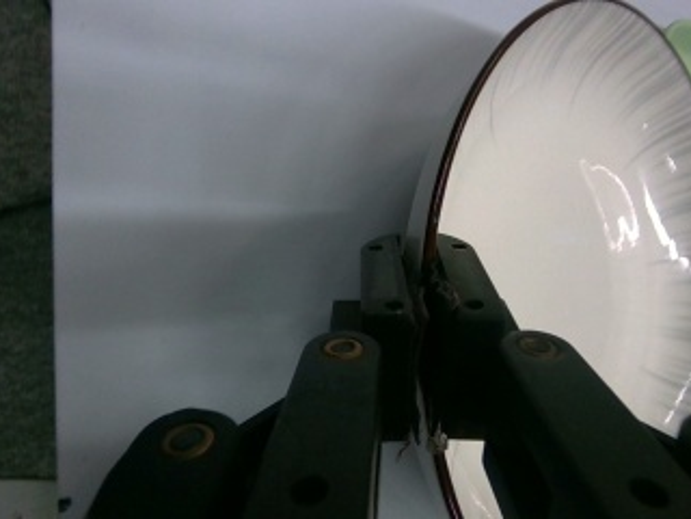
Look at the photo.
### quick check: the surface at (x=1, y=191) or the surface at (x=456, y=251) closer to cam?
surface at (x=456, y=251)

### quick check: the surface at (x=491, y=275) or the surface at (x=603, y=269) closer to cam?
surface at (x=491, y=275)

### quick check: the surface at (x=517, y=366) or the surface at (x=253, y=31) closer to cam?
surface at (x=517, y=366)

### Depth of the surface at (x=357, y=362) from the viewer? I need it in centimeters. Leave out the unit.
6.9

